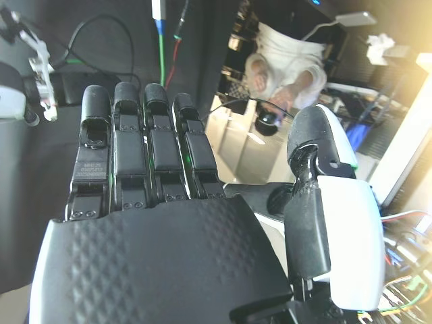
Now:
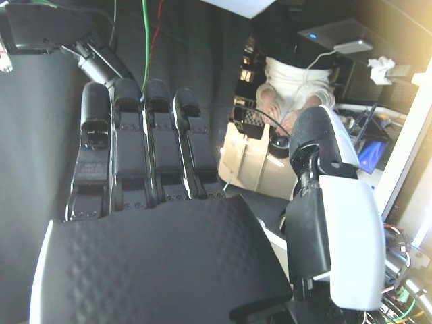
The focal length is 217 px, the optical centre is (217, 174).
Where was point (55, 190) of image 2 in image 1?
[19, 158]
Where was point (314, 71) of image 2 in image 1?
[309, 44]
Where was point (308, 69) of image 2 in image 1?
[304, 41]
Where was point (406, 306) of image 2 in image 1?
[412, 295]
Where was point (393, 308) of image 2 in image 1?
[399, 296]
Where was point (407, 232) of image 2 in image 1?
[411, 217]
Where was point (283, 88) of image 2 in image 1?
[275, 60]
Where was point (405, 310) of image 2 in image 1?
[412, 298]
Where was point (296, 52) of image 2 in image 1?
[293, 21]
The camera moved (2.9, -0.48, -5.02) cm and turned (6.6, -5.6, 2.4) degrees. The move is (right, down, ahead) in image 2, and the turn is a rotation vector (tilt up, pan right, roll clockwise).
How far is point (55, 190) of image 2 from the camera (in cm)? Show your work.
Match in image 1: (19, 158)
Lens distortion: too large to triangulate
Estimated depth ≈ 61.2 cm
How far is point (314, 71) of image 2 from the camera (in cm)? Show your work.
Match in image 1: (309, 44)
Lens distortion: too large to triangulate
Estimated depth ≈ 121.5 cm
